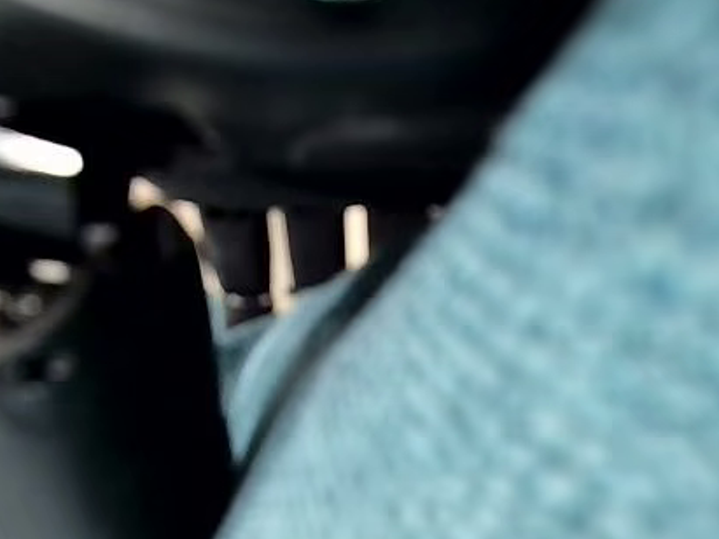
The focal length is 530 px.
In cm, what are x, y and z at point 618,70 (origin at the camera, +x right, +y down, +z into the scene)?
(2.3, -1.7, 4.7)

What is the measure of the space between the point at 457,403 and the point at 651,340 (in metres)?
0.020

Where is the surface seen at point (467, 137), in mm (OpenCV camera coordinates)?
(13, -15, 62)

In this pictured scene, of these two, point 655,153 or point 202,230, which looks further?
point 202,230

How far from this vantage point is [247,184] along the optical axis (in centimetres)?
7.7

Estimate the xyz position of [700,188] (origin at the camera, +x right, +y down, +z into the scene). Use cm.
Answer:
(2.7, -0.6, 4.1)

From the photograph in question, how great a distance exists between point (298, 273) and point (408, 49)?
0.084m

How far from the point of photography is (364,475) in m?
0.060

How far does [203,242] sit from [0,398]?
0.057 metres

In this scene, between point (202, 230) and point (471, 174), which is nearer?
point (471, 174)

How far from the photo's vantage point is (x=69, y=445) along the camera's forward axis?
67 mm

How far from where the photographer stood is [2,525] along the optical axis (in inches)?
2.84

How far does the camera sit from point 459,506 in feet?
0.167

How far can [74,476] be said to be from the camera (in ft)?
0.225

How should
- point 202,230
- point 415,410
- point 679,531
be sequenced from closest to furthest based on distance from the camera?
point 679,531 < point 415,410 < point 202,230

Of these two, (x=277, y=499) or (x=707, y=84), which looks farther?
(x=277, y=499)

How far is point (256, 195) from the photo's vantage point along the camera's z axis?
3.14 inches

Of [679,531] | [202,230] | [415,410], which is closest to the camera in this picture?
[679,531]

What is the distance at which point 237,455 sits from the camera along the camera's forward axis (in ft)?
0.304

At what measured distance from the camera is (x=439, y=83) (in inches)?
2.22

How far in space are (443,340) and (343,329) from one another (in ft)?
0.076

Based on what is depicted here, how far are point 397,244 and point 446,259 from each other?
0.087ft

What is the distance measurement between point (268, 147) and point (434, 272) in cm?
2.5
